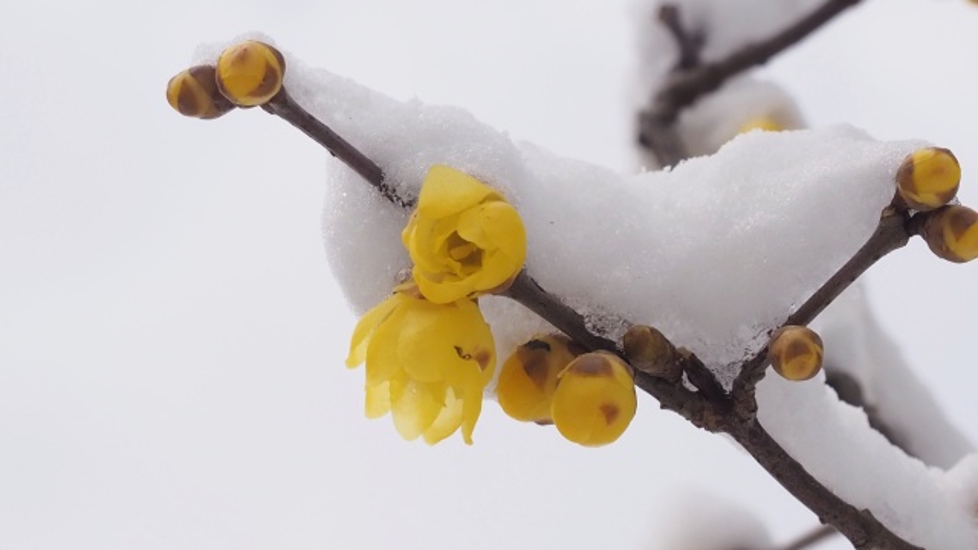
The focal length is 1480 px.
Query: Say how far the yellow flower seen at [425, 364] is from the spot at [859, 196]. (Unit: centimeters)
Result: It comes to 6.4 centimeters.
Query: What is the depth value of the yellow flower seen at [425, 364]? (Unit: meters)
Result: 0.170 meters, roughly.
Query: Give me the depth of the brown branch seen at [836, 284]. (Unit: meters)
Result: Looks like 0.186 meters.
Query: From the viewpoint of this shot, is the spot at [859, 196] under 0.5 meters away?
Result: Yes.
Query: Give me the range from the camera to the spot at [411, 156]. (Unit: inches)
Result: I'd say 7.4 inches.
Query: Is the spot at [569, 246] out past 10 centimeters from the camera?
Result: Yes.
